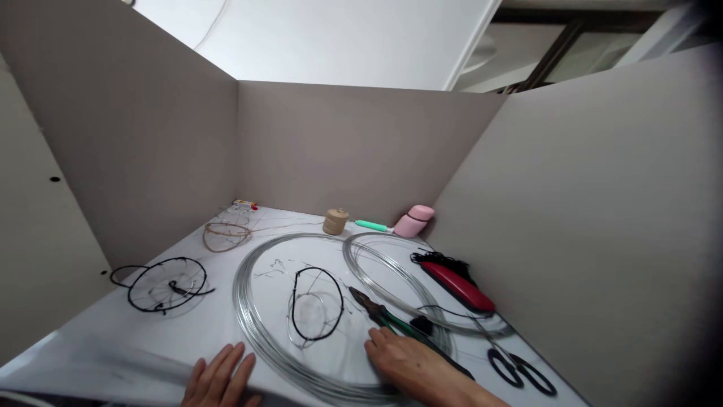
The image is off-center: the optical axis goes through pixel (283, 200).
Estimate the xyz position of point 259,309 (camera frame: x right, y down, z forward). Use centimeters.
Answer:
(-4.6, 28.1, 34.8)

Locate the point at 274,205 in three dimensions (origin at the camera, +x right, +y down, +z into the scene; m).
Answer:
(-0.048, 0.035, 1.003)

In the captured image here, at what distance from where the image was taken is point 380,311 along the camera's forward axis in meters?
0.35

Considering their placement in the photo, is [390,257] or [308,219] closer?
[390,257]

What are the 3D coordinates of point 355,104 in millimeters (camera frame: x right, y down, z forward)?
(587, -1045, 1466)

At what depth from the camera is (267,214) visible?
0.77 metres

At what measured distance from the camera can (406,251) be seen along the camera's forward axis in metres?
0.59

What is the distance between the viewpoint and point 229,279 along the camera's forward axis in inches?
16.00

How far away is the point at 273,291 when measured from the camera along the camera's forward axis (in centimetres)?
39.3

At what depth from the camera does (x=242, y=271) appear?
433mm

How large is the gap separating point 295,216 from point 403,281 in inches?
17.62

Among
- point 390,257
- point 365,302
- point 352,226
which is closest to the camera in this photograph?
point 365,302

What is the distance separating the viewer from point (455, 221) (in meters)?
0.56

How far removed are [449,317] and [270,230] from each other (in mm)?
508

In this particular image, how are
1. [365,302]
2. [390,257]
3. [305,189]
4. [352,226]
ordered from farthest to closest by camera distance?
[305,189] → [352,226] → [390,257] → [365,302]

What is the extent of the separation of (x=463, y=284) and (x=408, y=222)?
0.930 ft

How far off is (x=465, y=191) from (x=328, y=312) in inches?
24.56

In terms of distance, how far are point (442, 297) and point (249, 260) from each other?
1.553 feet

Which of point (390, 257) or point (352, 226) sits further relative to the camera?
point (352, 226)

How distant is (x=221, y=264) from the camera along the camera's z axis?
1.480 feet

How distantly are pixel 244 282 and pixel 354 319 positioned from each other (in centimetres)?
23.9

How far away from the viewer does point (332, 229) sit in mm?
643
